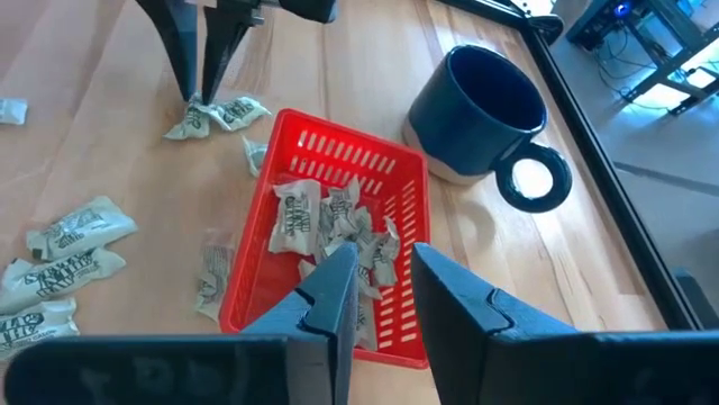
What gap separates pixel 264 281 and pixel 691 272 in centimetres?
249.8

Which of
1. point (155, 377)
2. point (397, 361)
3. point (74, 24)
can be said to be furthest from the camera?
point (74, 24)

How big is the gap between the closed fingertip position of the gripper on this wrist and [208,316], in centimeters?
15.5

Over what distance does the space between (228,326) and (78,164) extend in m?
0.160

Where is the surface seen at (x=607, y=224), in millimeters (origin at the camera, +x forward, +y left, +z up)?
(413, -284, -27)

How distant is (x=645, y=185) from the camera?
7.299 feet

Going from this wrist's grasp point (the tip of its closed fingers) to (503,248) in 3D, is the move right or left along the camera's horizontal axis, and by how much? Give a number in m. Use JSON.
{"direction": "right", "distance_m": 0.124}

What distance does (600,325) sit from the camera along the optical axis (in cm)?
32.9

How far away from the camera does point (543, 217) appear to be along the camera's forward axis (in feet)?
1.242

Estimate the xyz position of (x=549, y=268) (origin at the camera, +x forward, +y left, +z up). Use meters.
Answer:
(0.344, -0.181, -0.064)

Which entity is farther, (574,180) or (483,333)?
(574,180)

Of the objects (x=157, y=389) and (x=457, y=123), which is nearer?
(x=157, y=389)

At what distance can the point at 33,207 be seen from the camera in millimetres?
212

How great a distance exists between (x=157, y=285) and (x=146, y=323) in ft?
0.073

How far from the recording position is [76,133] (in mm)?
244

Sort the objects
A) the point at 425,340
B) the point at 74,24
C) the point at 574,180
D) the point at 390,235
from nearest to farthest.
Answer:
the point at 425,340 < the point at 390,235 < the point at 74,24 < the point at 574,180

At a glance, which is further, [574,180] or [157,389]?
[574,180]

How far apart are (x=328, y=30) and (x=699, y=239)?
2.682 meters

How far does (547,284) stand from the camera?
0.332m

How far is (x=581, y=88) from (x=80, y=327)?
3.106 m

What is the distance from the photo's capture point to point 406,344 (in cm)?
21.3

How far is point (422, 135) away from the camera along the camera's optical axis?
13.07 inches

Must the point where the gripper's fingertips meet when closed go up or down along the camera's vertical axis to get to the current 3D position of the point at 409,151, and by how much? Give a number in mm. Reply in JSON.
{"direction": "up", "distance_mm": 55}

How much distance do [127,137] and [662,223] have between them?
2638 millimetres

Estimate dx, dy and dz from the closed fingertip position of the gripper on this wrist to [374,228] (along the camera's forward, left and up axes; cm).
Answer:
(17.6, -0.3, -0.3)

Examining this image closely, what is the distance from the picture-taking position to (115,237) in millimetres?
217

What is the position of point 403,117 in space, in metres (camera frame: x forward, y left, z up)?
(0.378, -0.048, 0.085)
